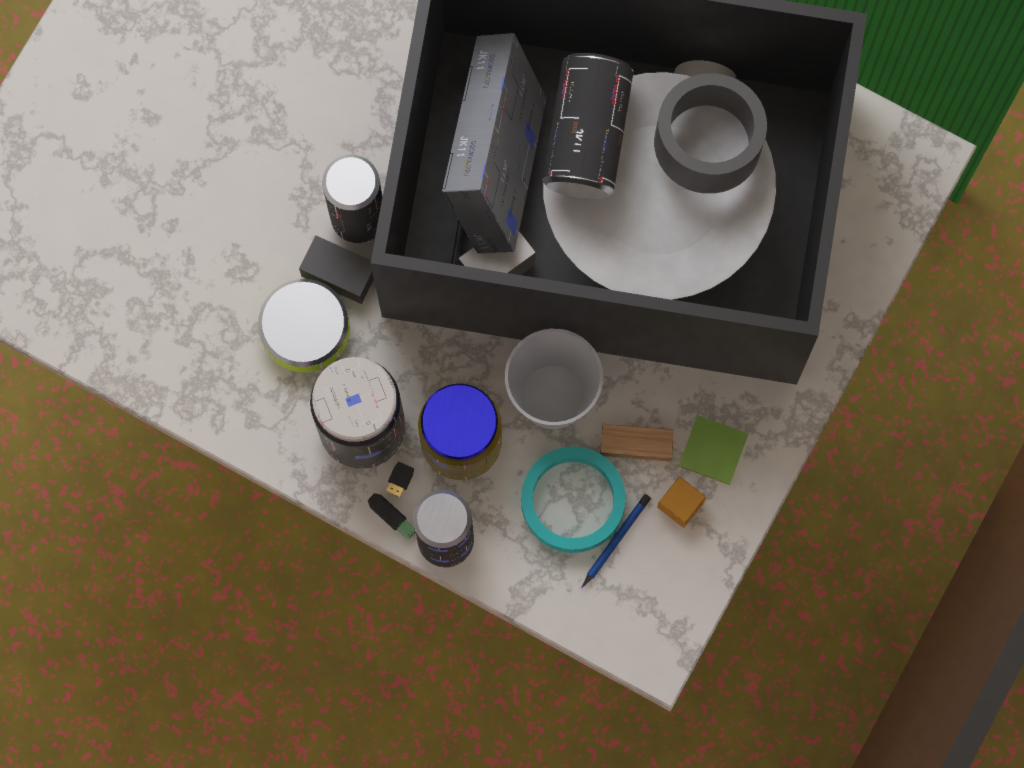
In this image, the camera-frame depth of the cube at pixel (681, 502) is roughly 2.9 m.
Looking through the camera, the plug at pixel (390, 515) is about 2.9 m away.
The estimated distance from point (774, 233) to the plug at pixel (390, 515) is 0.5 m.
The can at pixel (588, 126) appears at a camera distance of 2.8 m.
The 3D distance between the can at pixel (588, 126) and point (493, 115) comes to 0.1 m.
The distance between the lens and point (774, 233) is 3.0 m.
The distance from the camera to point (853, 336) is 2.9 m.
